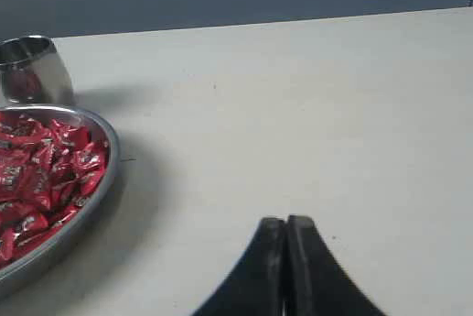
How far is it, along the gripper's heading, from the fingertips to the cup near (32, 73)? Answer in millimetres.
336 mm

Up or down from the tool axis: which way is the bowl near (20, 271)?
Down

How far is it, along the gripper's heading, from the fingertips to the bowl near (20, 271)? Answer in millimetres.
140 mm

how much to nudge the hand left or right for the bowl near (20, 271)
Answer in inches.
Left 6.6 in

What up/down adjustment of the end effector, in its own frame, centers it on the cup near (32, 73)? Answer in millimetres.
Down 34 mm

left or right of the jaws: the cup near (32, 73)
Left

